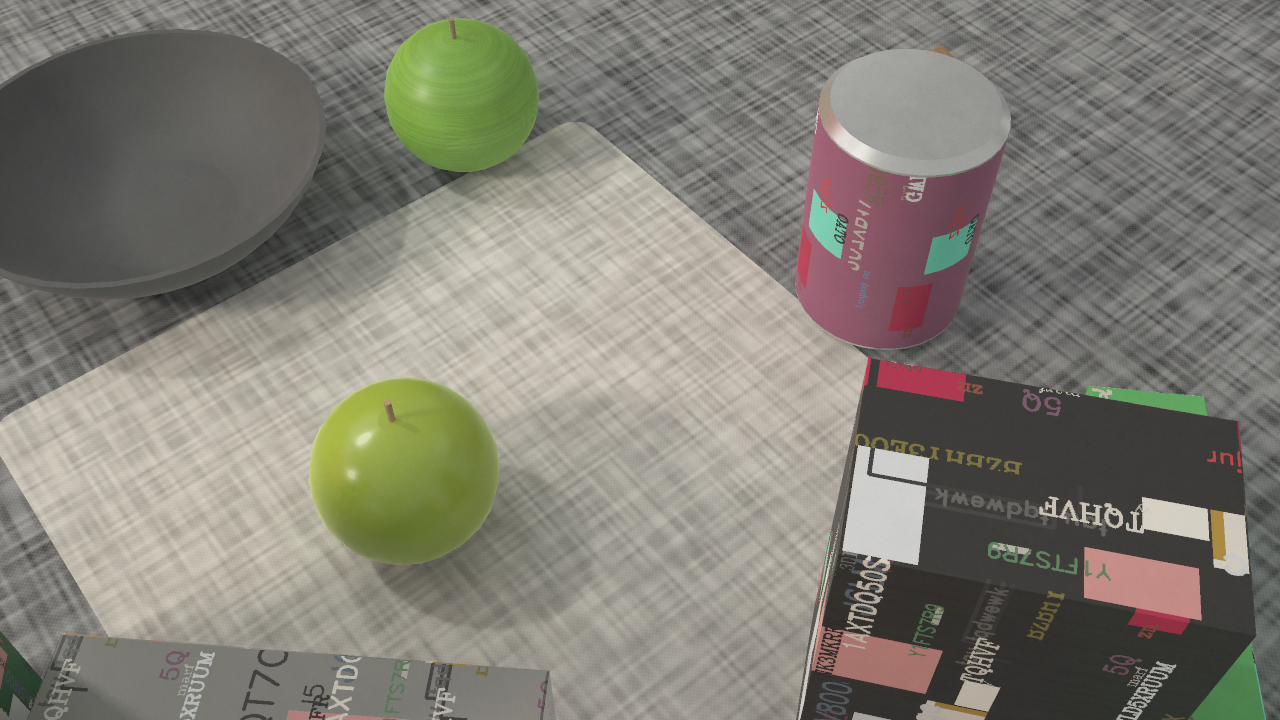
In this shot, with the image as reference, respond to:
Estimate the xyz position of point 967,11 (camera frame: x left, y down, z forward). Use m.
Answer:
(-0.183, -0.195, 0.708)

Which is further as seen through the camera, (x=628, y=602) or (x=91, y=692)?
(x=628, y=602)

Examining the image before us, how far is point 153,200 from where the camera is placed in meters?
0.609

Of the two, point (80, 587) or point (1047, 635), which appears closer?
point (1047, 635)

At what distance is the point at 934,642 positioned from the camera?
339mm

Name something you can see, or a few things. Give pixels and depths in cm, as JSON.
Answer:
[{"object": "can", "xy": [897, 195], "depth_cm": 47.8}]

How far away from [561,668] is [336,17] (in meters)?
0.415

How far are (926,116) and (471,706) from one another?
0.896 feet

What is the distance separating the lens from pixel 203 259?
0.527 meters

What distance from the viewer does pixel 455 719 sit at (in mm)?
388

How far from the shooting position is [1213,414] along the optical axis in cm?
53.2

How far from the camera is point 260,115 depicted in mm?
623

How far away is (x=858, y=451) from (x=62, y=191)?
17.54 inches

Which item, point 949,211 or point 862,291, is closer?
point 949,211

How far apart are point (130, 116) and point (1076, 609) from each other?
51.5cm

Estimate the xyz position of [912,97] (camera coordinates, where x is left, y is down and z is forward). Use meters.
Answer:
(-0.106, -0.102, 0.491)

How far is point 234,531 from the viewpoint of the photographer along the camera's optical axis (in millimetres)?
497

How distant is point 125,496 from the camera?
508mm
